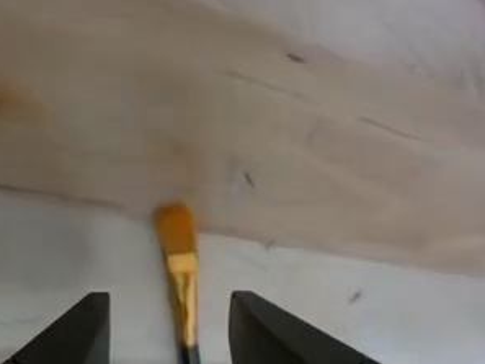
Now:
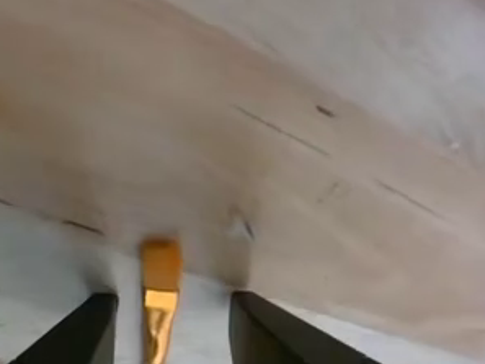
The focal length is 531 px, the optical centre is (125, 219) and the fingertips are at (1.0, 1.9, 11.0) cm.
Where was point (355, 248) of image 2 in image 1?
[350, 184]
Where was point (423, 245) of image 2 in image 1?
[411, 171]
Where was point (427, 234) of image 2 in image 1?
[411, 159]
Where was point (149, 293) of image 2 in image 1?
[170, 259]
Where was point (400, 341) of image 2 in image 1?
[407, 271]
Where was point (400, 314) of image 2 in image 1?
[404, 241]
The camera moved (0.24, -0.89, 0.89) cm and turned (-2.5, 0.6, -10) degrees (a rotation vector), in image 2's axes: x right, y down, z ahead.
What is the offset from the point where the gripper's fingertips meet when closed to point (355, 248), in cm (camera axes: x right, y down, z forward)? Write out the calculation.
Same point in image 1: (350, 184)
Lens distortion: small
With the camera's turn undone = (350, 184) rotated by (2.5, -0.6, 10) degrees = (349, 200)
Shift in y = 200 - 248 = -48 px
Pixels from centre = 200 - 219 = -19 px
Depth = (focal length * move down - pixels from centre * move ahead) / shift = (531 * (-0.89) - (-19) * 0.89) / (-48) = (-472.59 - (-16.91)) / (-48) = -455.68 / (-48) = 9.5 cm
Right of the camera = (x - centre x) * depth / focal length = (355 - 125) * 9.5 / 531 = 4.1 cm
Down from the camera = (y - centre y) * depth / focal length = (248 - 219) * 9.5 / 531 = 0.5 cm
Offset = (right, down, depth) - fingertips = (4.1, 0.5, 9.5) - (1.0, 1.9, 11.0) = (3.1, -1.4, -1.5) cm
Between the fingers? maybe
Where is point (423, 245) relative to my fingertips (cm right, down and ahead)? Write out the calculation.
Same point in image 1: (411, 171)
Lens distortion: small
With the camera's turn undone = (411, 171) rotated by (2.5, -0.6, 10) degrees = (411, 198)
Shift in y = 198 - 245 = -47 px
Pixels from centre = 198 - 219 = -21 px
Depth = (focal length * move down - pixels from centre * move ahead) / shift = (531 * (-0.89) - (-21) * 0.89) / (-47) = (-472.59 - (-18.69)) / (-47) = -453.9 / (-47) = 9.7 cm
Right of the camera = (x - centre x) * depth / focal length = (423 - 125) * 9.7 / 531 = 5.4 cm
Down from the camera = (y - centre y) * depth / focal length = (245 - 219) * 9.7 / 531 = 0.5 cm
Offset = (right, down, depth) - fingertips = (5.4, 0.5, 9.7) - (1.0, 1.9, 11.0) = (4.4, -1.4, -1.3) cm
Between the fingers? maybe
